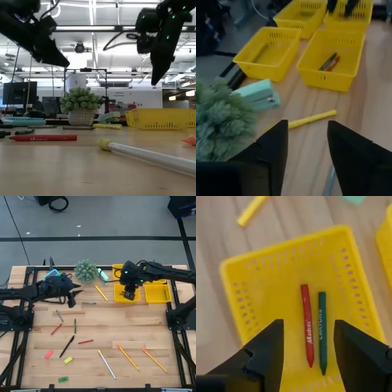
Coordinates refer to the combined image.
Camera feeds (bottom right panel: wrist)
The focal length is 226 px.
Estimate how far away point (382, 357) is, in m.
0.07
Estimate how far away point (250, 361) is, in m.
0.07
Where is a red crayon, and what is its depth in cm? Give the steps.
Pixel: (307, 333)
Opposite edges: (304, 284), (311, 367)
Size in pixels = sqrt((311 - 304)**2 + (367 - 284)**2) = 83 px
True size ~ 8.6 cm
Depth = focal length * true size / size in pixels = 226 * 8.6 / 83 = 23.4 cm
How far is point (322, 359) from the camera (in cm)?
23.3
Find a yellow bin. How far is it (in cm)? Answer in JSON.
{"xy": [258, 281], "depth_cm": 23.4}
